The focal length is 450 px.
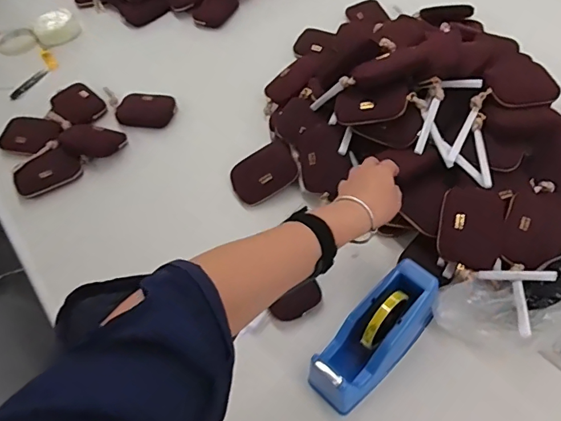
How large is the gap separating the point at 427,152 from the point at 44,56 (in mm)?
951

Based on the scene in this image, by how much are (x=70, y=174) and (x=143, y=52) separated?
0.387 metres

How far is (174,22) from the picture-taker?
1.164 m

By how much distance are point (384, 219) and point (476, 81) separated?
1.087 feet

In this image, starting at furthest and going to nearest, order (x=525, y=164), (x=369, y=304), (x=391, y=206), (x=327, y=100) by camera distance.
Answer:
(x=327, y=100)
(x=525, y=164)
(x=369, y=304)
(x=391, y=206)

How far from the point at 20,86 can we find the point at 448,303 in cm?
101.6

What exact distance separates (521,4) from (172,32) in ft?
2.956

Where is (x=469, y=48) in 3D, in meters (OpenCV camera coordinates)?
(0.316, -0.270, 0.737)

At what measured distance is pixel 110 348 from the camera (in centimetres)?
30.6

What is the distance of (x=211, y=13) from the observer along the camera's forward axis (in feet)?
3.752

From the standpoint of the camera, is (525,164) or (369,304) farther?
(525,164)

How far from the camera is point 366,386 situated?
0.584m

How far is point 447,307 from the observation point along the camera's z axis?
60.9cm

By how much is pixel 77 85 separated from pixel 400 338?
0.850 meters

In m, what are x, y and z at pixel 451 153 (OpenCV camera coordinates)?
(0.264, -0.088, 0.683)

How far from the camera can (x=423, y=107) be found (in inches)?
27.39

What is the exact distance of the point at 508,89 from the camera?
687 millimetres

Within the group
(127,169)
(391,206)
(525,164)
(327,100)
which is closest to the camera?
(391,206)

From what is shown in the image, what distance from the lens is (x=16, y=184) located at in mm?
877

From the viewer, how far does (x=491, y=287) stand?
0.614 meters

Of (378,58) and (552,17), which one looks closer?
(378,58)

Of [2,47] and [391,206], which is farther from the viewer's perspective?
[2,47]

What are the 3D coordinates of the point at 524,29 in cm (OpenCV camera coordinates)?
(63.7, -47.3, 114.1)
